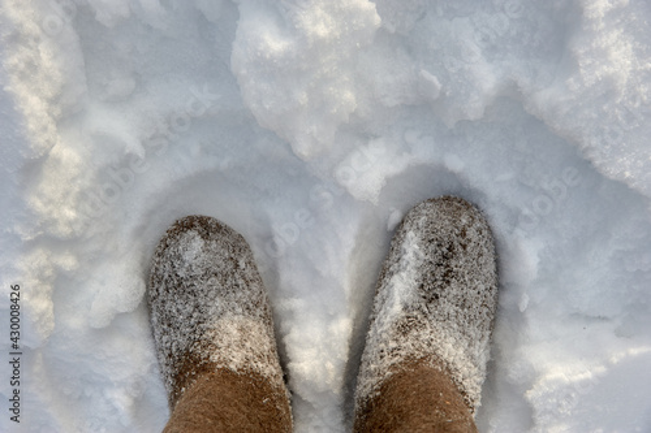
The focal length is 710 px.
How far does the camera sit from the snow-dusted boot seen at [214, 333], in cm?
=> 64.5 centimetres
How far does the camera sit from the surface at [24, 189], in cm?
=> 59.7 centimetres
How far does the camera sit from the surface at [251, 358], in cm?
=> 62.5 centimetres
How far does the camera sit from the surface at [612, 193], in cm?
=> 62.3 centimetres
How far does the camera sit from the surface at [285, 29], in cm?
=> 58.6 centimetres
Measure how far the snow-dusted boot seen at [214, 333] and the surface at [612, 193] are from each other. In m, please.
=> 0.378 metres
